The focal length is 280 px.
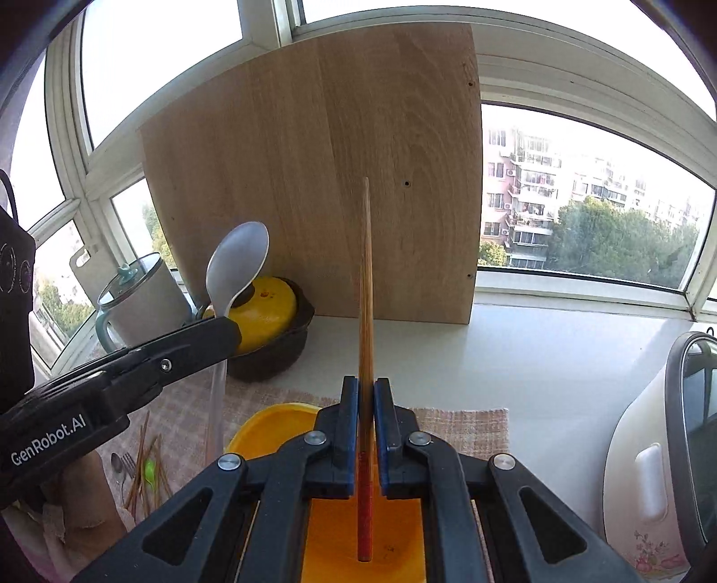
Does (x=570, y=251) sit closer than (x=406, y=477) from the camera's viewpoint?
No

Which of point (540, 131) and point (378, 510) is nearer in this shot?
point (378, 510)

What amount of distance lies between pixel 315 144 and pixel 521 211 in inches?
12.82

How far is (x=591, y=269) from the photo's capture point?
1.249 ft

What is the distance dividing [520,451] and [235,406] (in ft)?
1.194

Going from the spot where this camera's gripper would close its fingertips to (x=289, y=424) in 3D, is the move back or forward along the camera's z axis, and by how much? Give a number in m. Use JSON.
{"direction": "forward", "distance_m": 0.050}

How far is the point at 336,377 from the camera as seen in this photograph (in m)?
0.359

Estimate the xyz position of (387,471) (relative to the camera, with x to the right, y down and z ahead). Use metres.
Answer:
(0.008, 0.046, 0.071)

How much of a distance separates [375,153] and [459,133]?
0.324 ft

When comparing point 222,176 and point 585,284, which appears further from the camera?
point 585,284

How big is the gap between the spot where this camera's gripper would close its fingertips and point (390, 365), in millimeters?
240

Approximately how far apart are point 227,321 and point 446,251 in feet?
0.956

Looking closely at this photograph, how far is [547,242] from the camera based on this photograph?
38.3cm

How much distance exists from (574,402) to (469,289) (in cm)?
21.8

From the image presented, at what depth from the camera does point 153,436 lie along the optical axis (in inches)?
11.80

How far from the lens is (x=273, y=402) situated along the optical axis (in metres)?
0.336

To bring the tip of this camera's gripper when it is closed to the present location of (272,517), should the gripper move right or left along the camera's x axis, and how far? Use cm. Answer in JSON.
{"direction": "left", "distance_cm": 2.1}

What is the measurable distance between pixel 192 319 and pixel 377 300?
38.6 cm

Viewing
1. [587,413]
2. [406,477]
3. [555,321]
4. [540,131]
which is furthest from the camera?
[555,321]

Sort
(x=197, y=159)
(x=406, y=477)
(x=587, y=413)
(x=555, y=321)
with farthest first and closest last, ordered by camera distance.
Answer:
1. (x=555, y=321)
2. (x=197, y=159)
3. (x=587, y=413)
4. (x=406, y=477)

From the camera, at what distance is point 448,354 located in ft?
1.189

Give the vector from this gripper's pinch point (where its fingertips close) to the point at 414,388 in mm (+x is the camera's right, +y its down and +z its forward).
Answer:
(66, 59, 202)

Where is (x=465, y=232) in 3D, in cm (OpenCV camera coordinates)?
(12.9, -9.8, 31.3)

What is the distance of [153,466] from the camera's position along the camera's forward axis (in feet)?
0.851

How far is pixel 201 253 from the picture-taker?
0.435 meters

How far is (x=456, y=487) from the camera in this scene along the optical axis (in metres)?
0.058

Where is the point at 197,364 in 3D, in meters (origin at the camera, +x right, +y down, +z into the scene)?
(-0.067, 0.022, 0.098)
